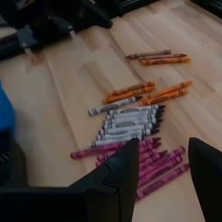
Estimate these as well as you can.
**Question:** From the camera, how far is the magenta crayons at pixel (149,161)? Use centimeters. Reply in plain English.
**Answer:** I'd estimate 25.2 cm.

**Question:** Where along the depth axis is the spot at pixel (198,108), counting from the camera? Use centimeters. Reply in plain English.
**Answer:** Maybe 29.0 cm.

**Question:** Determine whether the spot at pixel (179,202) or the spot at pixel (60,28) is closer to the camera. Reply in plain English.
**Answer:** Pretty sure it's the spot at pixel (179,202).

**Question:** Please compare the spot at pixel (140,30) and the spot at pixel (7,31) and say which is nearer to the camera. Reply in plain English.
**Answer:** Looks like the spot at pixel (140,30).

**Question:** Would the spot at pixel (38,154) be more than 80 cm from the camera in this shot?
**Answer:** No

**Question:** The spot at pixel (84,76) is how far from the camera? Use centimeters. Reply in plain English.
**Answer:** That's 40.1 cm.

